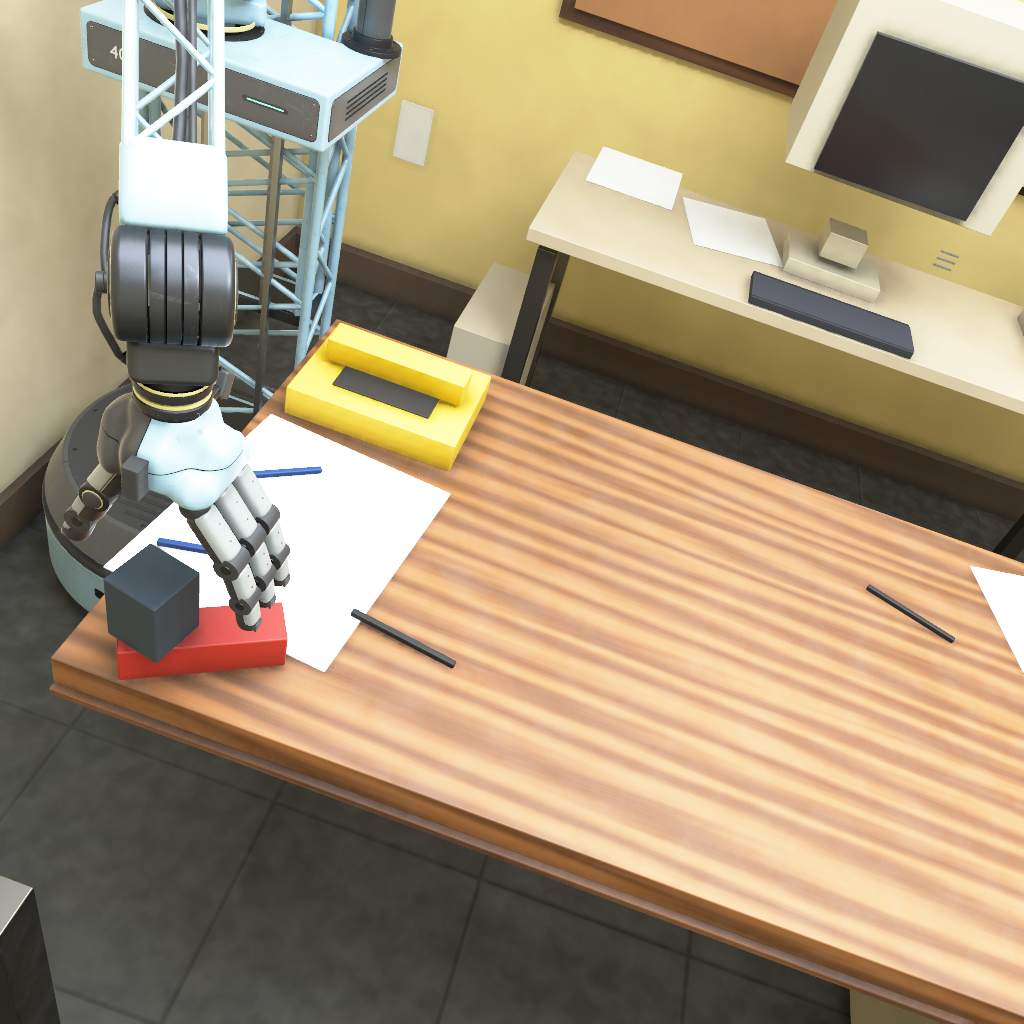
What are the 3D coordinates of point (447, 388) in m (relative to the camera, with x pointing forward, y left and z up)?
(1.289, 0.089, 0.170)

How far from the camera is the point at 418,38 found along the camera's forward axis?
2.60 metres

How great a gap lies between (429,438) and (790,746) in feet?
1.93

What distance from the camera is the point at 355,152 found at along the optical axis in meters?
2.84

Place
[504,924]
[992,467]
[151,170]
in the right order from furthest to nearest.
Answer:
[992,467] > [504,924] > [151,170]

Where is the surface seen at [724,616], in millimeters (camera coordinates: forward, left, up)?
(1198, -272, -134)

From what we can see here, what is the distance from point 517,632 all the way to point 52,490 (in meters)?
1.15

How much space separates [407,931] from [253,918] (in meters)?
0.26

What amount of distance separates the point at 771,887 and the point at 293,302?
1.28 metres

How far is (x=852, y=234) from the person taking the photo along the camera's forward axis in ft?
6.95

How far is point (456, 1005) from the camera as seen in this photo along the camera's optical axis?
1533 millimetres

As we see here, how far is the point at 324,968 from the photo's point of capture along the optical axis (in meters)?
1.52

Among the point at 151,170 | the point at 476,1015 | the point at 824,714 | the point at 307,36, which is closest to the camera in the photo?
the point at 151,170

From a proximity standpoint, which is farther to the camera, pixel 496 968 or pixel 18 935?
pixel 496 968

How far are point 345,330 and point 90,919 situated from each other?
1.02 m

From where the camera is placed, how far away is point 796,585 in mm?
1278

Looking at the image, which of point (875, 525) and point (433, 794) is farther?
point (875, 525)

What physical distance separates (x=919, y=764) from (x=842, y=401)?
6.722 feet

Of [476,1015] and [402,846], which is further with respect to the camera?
[402,846]

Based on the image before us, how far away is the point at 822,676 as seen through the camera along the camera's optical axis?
1.16 metres

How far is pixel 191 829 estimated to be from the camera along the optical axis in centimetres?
163.8

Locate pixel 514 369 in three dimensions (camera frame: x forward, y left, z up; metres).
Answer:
(2.243, -0.006, 0.341)

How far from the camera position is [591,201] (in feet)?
7.12
